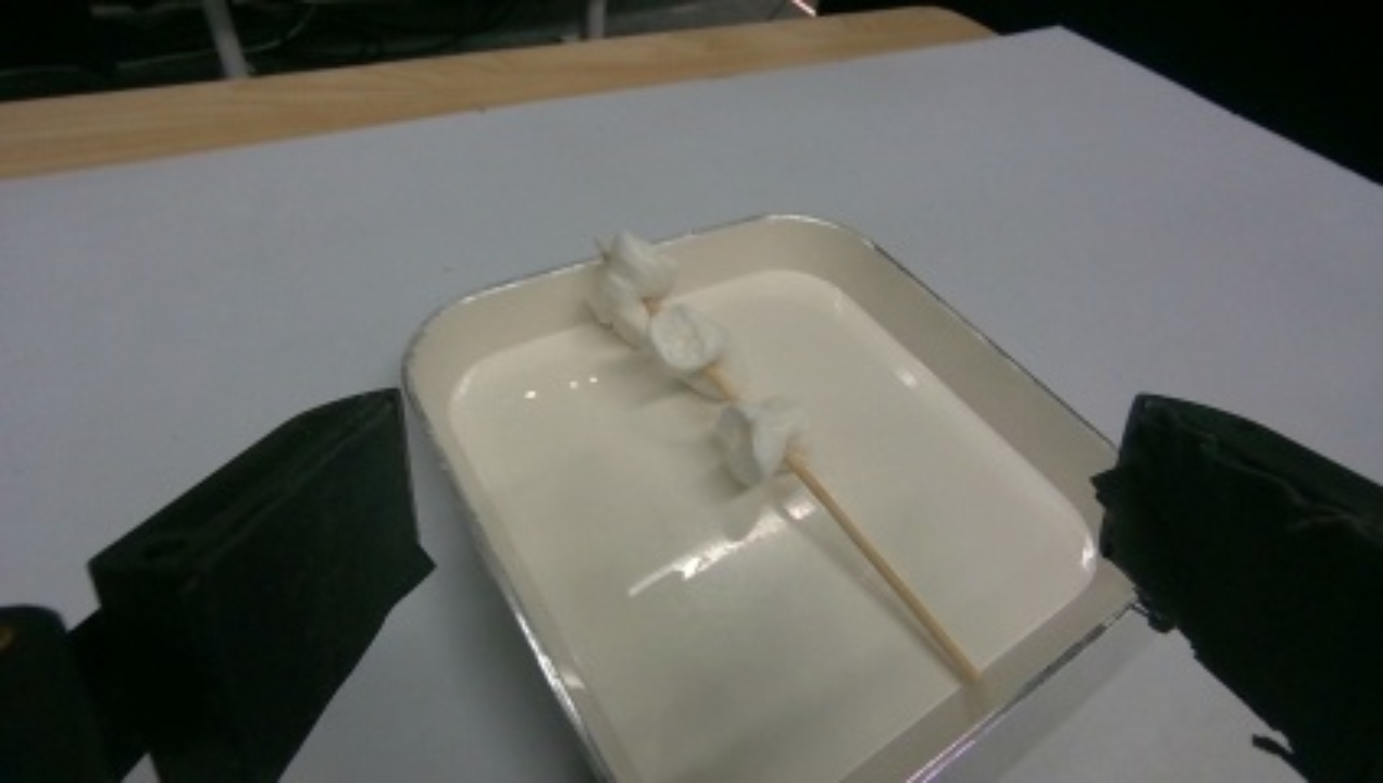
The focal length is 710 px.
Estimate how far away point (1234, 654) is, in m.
0.069
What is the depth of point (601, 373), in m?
0.197
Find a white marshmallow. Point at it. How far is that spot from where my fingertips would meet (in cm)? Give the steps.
Where the fingertips would meet: pixel (755, 432), depth ≈ 11.2 cm
White marshmallow: pixel (761, 429), depth ≈ 16.8 cm
Forward = object depth - fingertip depth = 16.8 - 11.2 = 5.6 cm
Right of the fingertips ≈ 0.7 cm
Down from the fingertips ≈ 0.2 cm
Straight-line distance = √(forward² + right² + down²) = √(5.6² + 0.7² + 0.2²) = 5.6 cm
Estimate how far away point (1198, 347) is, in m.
0.249
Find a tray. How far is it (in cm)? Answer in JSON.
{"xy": [742, 660], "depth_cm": 14.8}
